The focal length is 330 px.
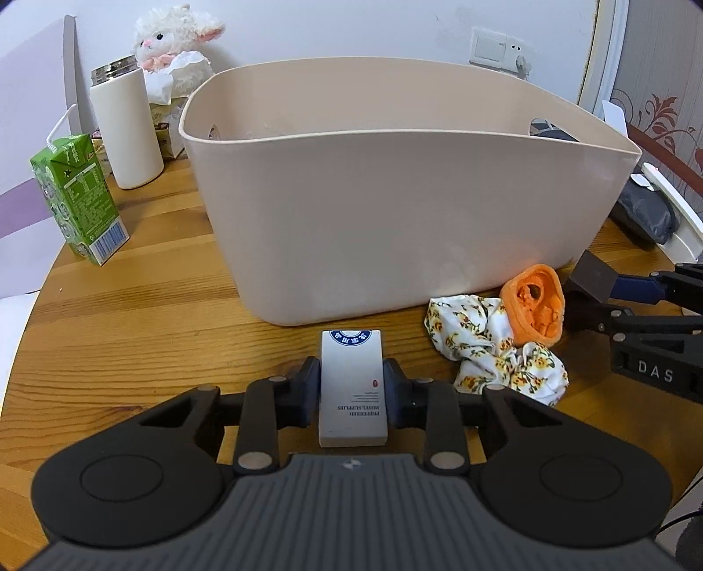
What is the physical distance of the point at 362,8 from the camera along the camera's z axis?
0.442m

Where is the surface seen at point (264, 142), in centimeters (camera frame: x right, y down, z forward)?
(-2.7, -4.5, 9.3)

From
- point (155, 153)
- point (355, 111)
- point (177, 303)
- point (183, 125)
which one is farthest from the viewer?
point (155, 153)

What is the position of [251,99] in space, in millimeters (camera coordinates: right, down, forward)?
(-85, -159, 239)

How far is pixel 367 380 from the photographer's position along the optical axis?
14.2 cm

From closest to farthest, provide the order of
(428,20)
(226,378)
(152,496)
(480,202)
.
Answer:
(152,496), (480,202), (226,378), (428,20)

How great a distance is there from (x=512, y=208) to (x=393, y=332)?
9.5 centimetres

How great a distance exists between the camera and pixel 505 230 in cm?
15.3

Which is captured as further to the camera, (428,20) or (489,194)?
(428,20)

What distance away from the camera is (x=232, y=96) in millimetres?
224

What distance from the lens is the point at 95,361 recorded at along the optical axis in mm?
162

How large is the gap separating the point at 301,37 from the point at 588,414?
0.658 m

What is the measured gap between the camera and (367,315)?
0.634 ft

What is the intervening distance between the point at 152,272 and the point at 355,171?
7.60 inches

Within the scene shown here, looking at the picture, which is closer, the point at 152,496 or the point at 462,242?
the point at 152,496

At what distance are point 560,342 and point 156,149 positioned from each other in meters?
0.440

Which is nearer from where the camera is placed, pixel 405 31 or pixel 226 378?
pixel 226 378

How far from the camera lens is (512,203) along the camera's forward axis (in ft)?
0.454

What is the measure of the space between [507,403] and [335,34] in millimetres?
636

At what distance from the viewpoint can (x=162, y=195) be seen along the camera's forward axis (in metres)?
0.297

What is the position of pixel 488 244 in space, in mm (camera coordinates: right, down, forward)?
(70, -21, 158)

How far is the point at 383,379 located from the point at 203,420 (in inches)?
3.27

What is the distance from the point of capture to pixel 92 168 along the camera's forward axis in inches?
7.27
